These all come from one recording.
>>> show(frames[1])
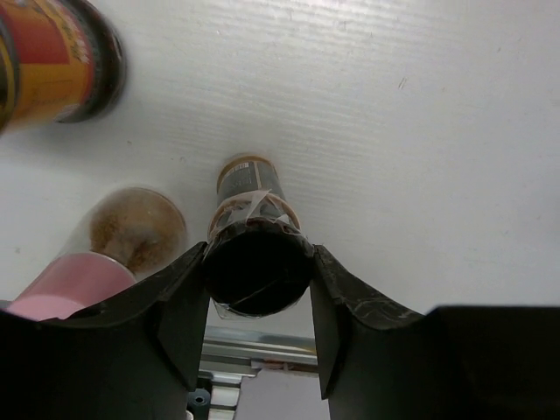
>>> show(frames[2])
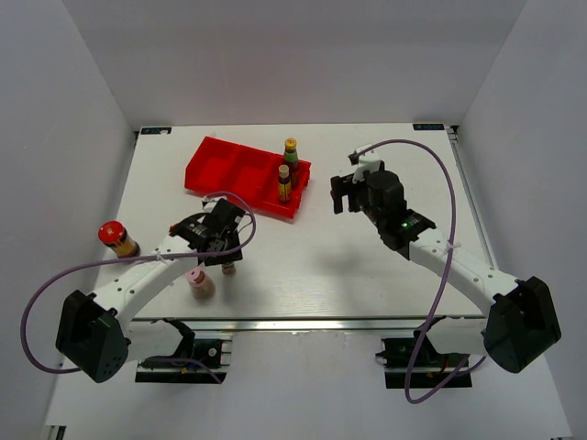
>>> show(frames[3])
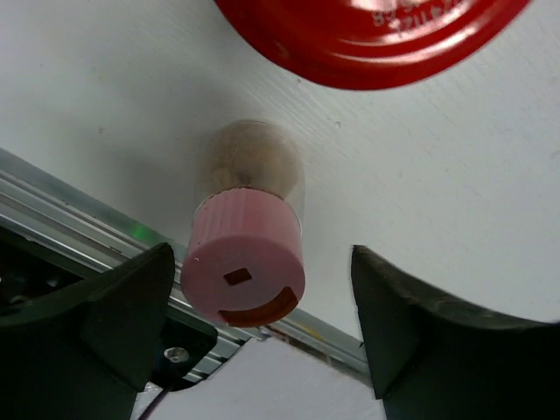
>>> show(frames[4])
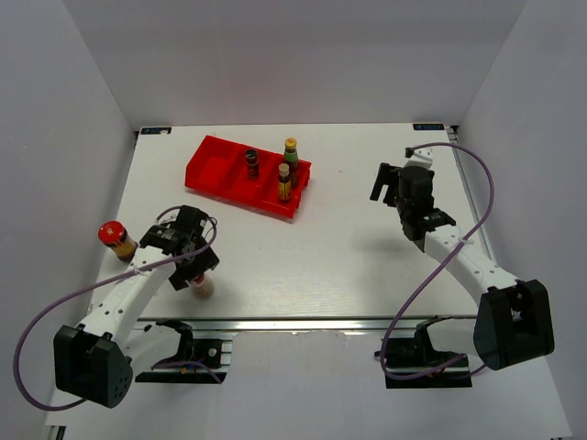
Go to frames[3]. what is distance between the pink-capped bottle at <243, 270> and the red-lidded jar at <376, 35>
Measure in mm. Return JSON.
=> {"result_mm": 88}
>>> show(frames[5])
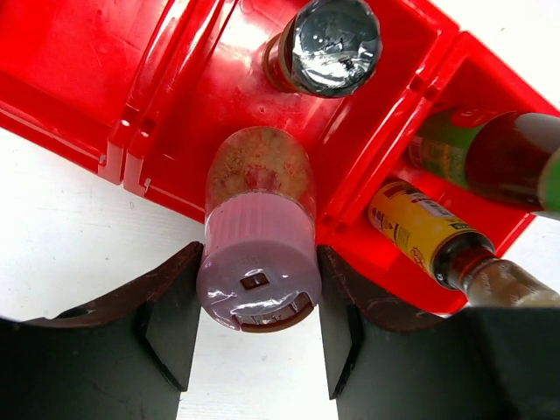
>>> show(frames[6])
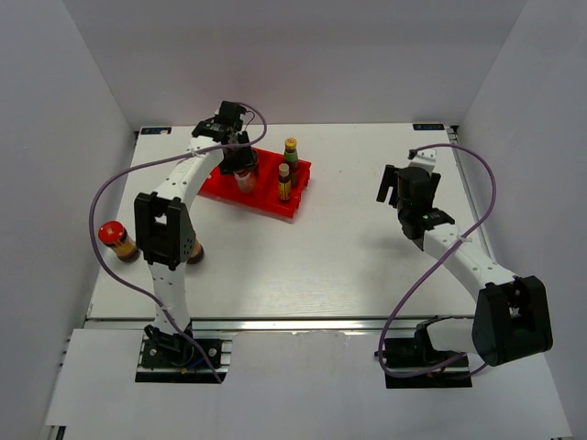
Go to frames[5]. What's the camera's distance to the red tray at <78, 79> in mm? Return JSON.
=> {"result_mm": 228}
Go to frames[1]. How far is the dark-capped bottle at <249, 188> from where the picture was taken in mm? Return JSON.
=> {"result_mm": 171}
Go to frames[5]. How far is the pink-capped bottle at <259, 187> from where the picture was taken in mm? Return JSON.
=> {"result_mm": 146}
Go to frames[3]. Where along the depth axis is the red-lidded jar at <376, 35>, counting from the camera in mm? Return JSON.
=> {"result_mm": 60}
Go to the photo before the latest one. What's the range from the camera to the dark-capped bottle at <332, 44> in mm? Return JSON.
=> {"result_mm": 141}
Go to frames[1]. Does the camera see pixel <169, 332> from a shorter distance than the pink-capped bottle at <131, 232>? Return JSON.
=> {"result": true}
